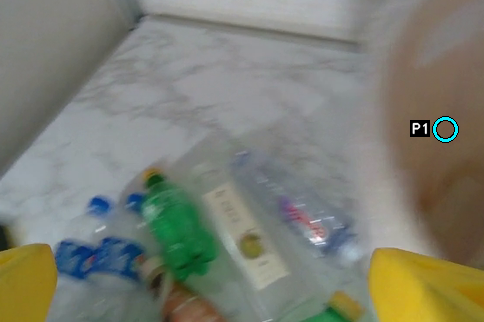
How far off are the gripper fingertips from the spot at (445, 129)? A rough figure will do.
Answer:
0.24 metres
